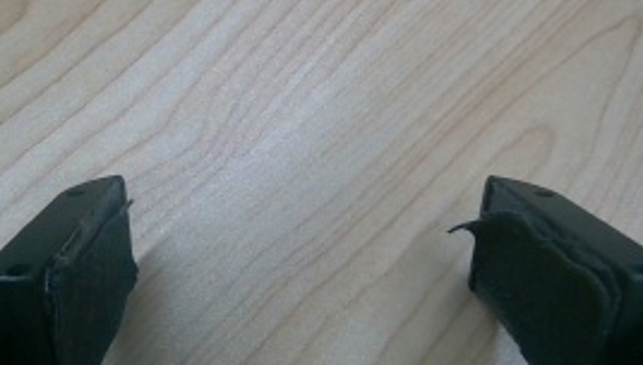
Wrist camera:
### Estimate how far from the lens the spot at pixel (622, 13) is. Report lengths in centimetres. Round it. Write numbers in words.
Fifteen centimetres

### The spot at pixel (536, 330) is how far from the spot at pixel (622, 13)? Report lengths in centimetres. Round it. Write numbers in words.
Eleven centimetres

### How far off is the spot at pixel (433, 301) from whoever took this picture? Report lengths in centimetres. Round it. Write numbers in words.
Eleven centimetres

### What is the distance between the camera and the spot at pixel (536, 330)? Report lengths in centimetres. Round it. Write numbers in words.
Eight centimetres

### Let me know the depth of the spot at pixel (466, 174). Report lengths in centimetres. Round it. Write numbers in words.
Twelve centimetres

